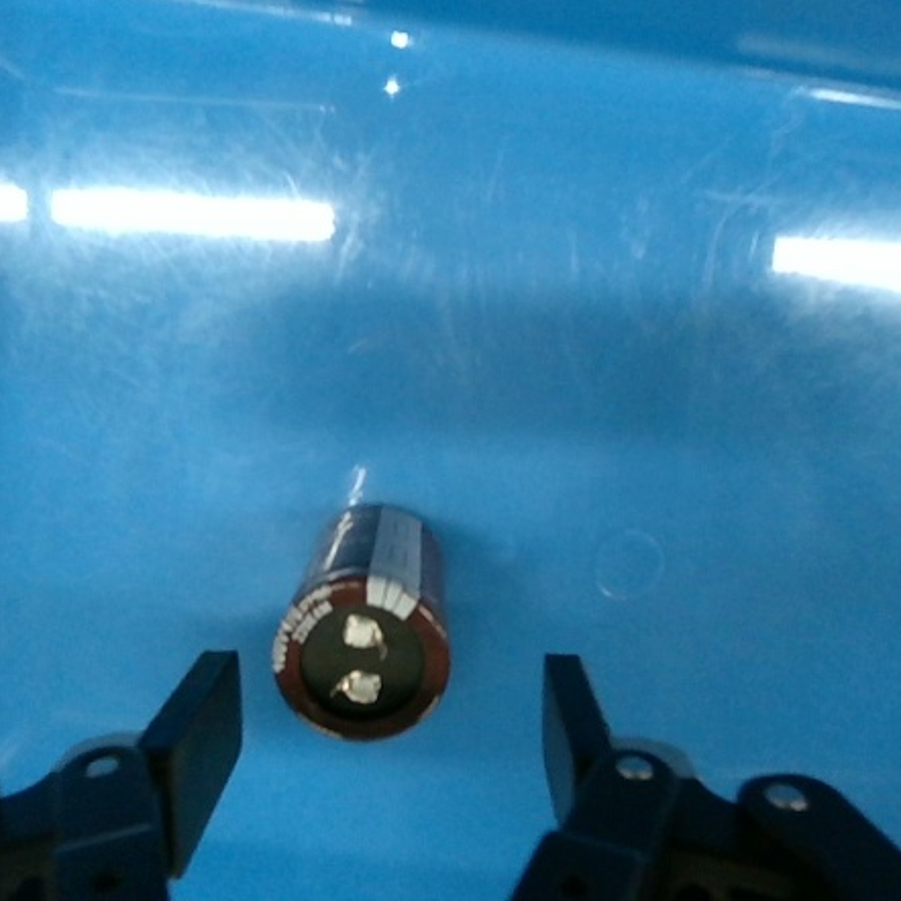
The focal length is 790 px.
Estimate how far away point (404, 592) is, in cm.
13.4
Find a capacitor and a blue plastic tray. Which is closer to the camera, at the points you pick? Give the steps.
Capacitor: pixel (361, 645), depth ~ 13.4 cm
Blue plastic tray: pixel (643, 253), depth ~ 17.0 cm
Compare the depths: 13.4 < 17.0
Closer: capacitor
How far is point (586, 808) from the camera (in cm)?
10.3
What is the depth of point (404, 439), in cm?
17.5
